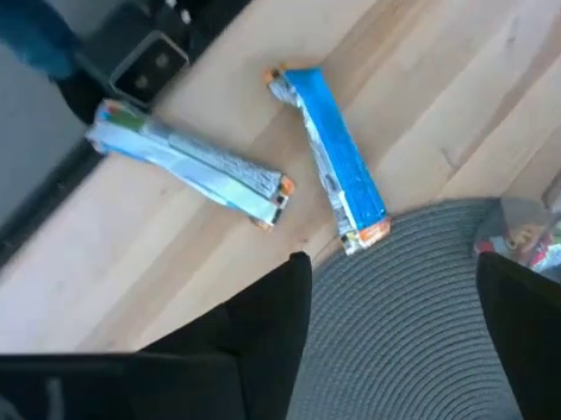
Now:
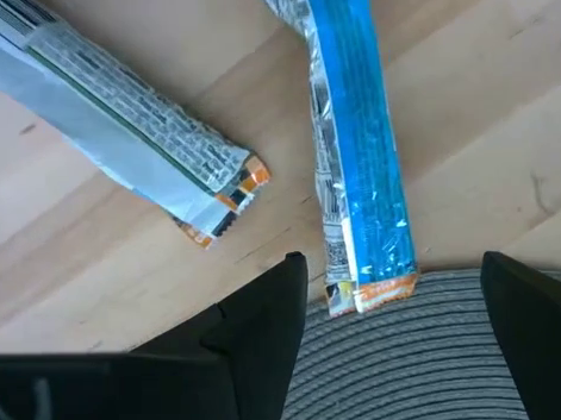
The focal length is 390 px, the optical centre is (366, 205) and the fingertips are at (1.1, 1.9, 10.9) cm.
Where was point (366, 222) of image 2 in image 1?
[353, 194]
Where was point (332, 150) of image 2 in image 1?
[325, 160]
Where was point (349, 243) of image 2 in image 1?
[346, 207]
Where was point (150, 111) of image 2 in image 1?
[228, 161]
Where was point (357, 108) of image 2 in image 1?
[334, 137]
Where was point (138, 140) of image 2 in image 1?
[227, 177]
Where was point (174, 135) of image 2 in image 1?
[243, 171]
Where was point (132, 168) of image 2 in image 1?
[226, 192]
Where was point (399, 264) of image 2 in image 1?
[378, 215]
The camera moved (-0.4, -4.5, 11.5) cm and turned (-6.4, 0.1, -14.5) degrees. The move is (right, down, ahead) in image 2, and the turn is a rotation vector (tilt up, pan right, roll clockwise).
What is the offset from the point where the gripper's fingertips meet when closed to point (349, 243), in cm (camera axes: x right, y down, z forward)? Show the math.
Same point in image 1: (346, 207)
Lens distortion: small
Corrected for the turn = (346, 207) rotated by (6.4, -0.1, 14.5) degrees = (351, 159)
Disparity in y = 159 − 243 = -84 px
Pixels from centre = 159 − 205 = -46 px
Depth = (focal length × move down − pixels from centre × move ahead) / disparity = (390 × (-4.5) − (-46) × 11.5) / (-84) = (-1755 − (-529)) / (-84) = -1226 / (-84) = 14.6 cm
Right of the camera = (x − centre x) × depth / focal length = (349 − 366) × 14.6 / 390 = -0.6 cm
Down from the camera = (y − centre y) × depth / focal length = (243 − 205) × 14.6 / 390 = 1.4 cm
From the fingertips = (right, down, depth) − fingertips = (-0.6, 1.4, 14.6) − (1.1, 1.9, 10.9) = (-1.7, -0.5, 3.7) cm
Would closing now pinch that exact spot? no
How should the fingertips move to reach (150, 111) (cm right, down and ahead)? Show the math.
Same point in image 1: (228, 161)
Lens distortion: small
Corrected for the turn = (228, 161) rotated by (6.4, -0.1, 14.5) degrees = (245, 82)
Disparity in x = 245 − 150 = 95 px
Pixels from centre = 245 − 366 = -121 px
Depth = (focal length × move right − pixels from centre × move ahead) / disparity = (390 × (-0.4) − (-121) × 11.5) / 95 = (-156 − (-1391.5)) / 95 = 1235.5 / 95 = 13.0 cm
Right of the camera = (x − centre x) × depth / focal length = (150 − 366) × 13.0 / 390 = -7.2 cm
Down from the camera = (y − centre y) × depth / focal length = (111 − 205) × 13.0 / 390 = -3.1 cm
From the fingertips = (right, down, depth) − fingertips = (-7.2, -3.1, 13.0) − (1.1, 1.9, 10.9) = (-8.3, -5.0, 2.1) cm
Would closing now pinch that exact spot? no
